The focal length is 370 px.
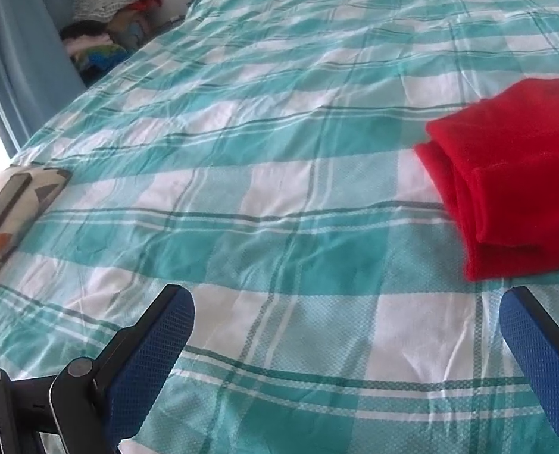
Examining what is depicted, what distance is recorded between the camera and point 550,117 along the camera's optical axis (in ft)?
0.974

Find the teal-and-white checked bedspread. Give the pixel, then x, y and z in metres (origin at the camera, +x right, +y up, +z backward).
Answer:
[290,157], at (0.012, 0.082, -0.435)

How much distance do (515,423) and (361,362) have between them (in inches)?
4.56

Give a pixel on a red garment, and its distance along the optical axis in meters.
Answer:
[543,178], 0.237 meters

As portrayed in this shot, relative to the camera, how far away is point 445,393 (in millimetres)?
202

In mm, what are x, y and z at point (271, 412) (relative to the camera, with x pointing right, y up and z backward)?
(-11, -131, -236)

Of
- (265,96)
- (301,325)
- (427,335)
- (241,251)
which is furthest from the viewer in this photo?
(265,96)

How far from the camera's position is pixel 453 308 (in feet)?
0.771

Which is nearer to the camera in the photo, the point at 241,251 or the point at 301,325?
the point at 301,325

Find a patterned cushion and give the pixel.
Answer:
(1,220)

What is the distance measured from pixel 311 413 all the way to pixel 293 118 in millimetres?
380

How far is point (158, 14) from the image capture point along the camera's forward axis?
2.061 meters

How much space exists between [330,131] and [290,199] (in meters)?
0.110

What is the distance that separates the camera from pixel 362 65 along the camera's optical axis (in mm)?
555

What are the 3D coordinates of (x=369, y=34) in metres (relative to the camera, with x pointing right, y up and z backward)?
(0.175, 0.391, -0.655)

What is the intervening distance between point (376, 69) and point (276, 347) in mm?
456

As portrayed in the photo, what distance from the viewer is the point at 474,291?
0.236 meters

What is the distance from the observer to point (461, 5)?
0.665m

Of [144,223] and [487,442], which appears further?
[144,223]

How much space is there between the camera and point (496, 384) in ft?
0.622
